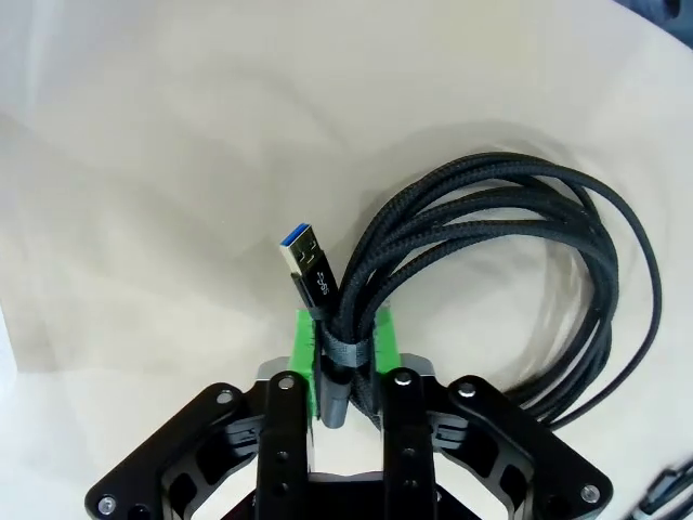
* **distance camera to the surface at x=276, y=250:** 0.144 meters
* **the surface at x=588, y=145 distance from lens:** 0.127 meters
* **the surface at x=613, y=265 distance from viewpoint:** 0.131 meters
